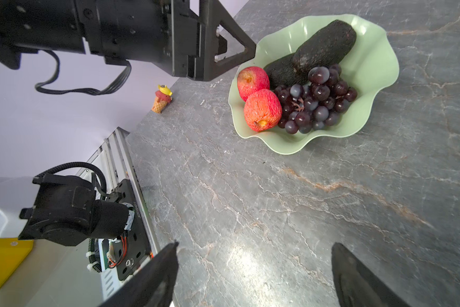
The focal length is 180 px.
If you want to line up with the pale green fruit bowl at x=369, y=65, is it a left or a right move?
Right.
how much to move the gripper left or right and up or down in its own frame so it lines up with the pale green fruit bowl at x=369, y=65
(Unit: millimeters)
Right 155 millimeters, up 78 millimeters.
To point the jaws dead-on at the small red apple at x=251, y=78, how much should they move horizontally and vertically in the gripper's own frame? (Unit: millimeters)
Right 1 millimeter, up 61 millimeters.
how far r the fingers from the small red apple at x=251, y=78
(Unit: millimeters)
About 227 millimeters.
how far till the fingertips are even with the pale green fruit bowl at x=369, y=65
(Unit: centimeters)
About 19.1 centimeters.
